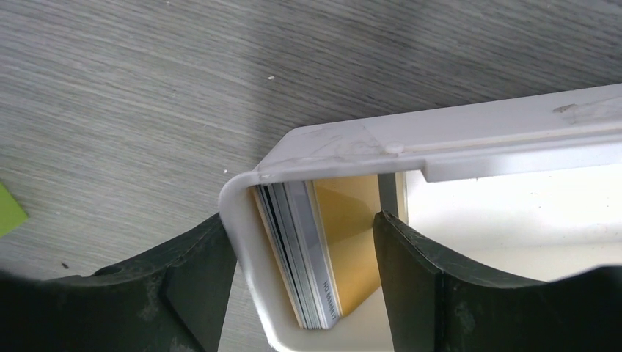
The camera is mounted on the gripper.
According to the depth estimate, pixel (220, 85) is 15 centimeters from the camera.
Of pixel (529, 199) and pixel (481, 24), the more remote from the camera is pixel (529, 199).
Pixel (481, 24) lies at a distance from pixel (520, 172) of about 7 centimeters.
